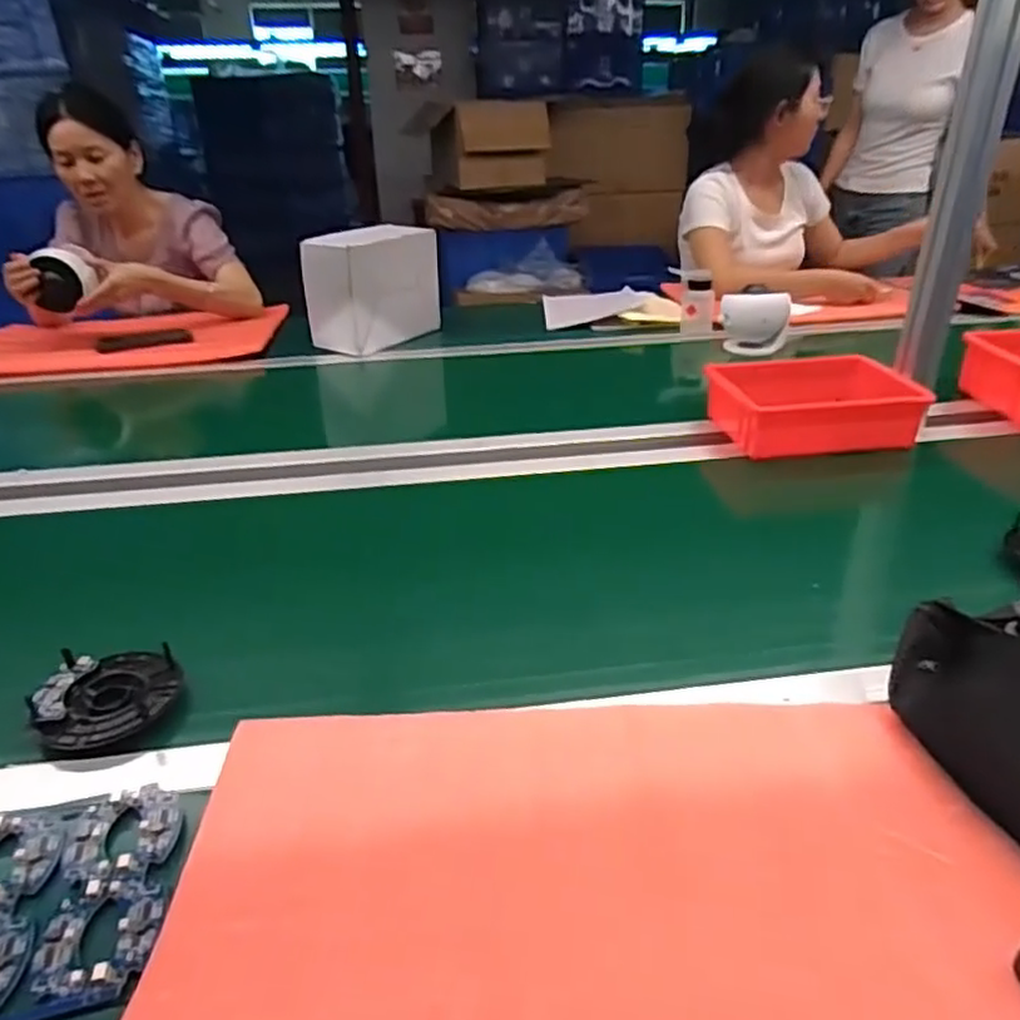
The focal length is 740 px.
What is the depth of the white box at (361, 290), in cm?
140.6
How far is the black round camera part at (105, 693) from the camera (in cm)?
55.9
